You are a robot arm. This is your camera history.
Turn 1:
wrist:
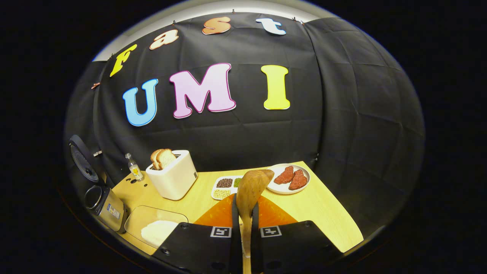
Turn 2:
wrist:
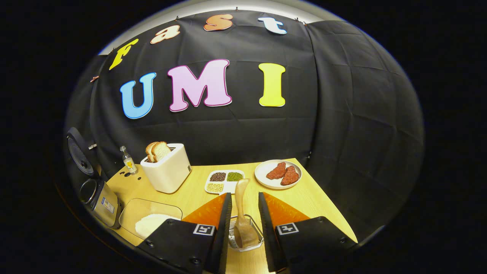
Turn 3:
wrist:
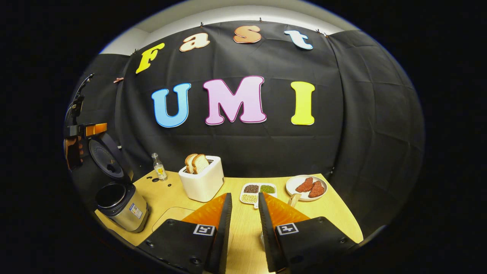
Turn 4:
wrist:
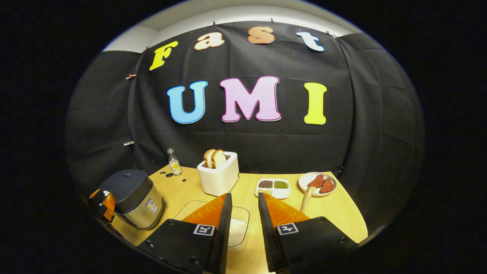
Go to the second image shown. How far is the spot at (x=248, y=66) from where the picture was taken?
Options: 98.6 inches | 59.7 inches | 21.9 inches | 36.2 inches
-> 21.9 inches
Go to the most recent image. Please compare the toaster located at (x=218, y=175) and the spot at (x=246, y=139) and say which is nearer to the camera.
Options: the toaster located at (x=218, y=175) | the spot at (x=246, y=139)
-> the toaster located at (x=218, y=175)
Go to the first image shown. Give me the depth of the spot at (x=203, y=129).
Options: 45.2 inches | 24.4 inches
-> 24.4 inches
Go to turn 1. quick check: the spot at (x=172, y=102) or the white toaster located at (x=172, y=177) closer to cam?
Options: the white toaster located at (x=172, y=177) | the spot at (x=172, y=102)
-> the white toaster located at (x=172, y=177)
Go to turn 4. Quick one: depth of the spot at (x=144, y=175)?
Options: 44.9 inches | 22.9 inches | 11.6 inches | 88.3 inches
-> 11.6 inches
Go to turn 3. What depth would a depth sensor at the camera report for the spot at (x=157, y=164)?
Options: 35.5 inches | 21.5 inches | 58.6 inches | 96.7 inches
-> 21.5 inches
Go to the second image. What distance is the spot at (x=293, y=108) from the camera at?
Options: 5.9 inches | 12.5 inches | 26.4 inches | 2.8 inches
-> 26.4 inches
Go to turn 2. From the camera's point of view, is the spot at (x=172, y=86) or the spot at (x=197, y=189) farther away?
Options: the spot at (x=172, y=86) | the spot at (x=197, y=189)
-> the spot at (x=172, y=86)
